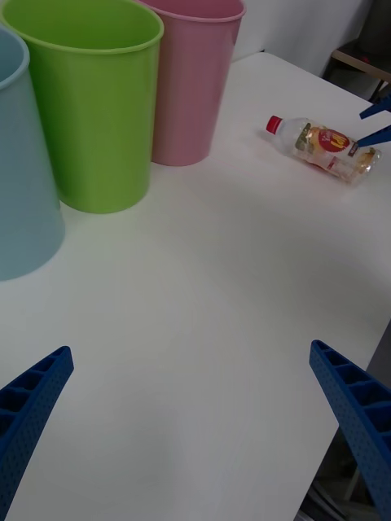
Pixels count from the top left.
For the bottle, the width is 6.4 cm.
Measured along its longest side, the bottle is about 19.9 cm.
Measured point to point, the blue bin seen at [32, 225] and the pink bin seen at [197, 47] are 28.0 cm apart.
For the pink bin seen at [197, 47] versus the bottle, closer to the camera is the pink bin.
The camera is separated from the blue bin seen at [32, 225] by 32.0 cm.
